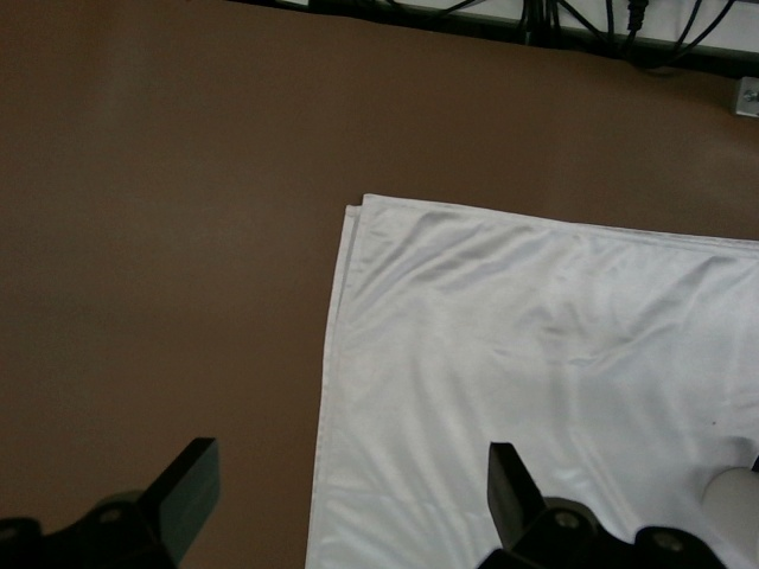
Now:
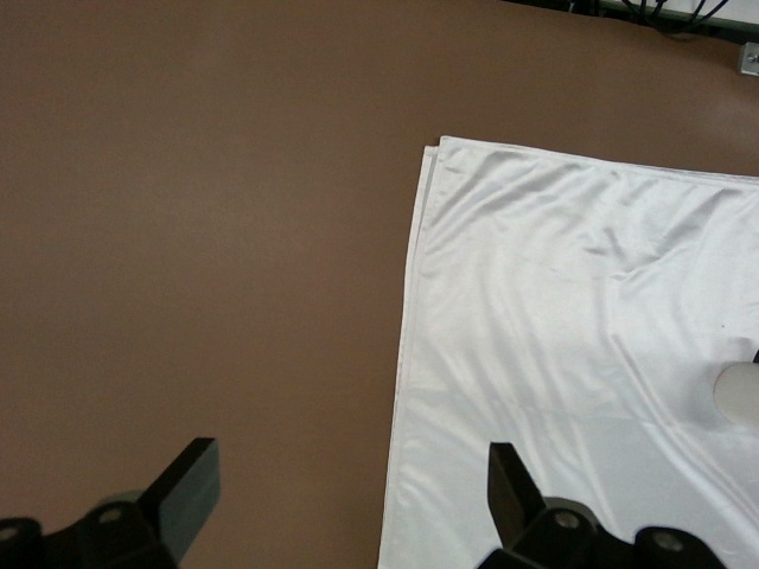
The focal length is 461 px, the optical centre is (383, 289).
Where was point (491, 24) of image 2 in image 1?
[426, 60]
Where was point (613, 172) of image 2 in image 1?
[574, 235]
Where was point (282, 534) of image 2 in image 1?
out of view
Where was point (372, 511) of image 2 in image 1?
out of view
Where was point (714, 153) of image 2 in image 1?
[702, 212]
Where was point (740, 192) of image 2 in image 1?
[735, 260]
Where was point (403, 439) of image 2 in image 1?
[322, 545]
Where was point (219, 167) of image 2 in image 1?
[115, 231]
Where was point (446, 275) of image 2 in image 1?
[371, 357]
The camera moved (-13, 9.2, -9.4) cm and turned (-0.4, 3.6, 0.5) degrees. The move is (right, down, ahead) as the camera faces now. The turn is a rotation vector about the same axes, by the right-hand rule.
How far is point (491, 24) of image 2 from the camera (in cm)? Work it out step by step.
Match in image 1: (426, 60)
Lens distortion: small
Without the rotation = (426, 60) rotated by (0.4, -3.6, -0.5) degrees = (395, 57)
Disparity in x = 395 - 491 = -96 px
Pixels from centre = 395 - 383 = 12 px
Depth = (focal length * move right - pixels from centre * move ahead) / disparity = (461 * (-13) - 12 * (-9.4)) / (-96) = (-5993 - (-112.8)) / (-96) = -5880.2 / (-96) = 61.3 cm
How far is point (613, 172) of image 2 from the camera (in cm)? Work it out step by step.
Match in image 1: (574, 235)
Lens distortion: small
Without the rotation = (574, 235) rotated by (0.4, -3.6, -0.5) degrees = (541, 232)
Disparity in x = 541 - 613 = -72 px
Pixels from centre = 541 - 383 = 158 px
Depth = (focal length * move right - pixels from centre * move ahead) / disparity = (461 * (-13) - 158 * (-9.4)) / (-72) = (-5993 - (-1485.2)) / (-72) = -4507.8 / (-72) = 62.6 cm
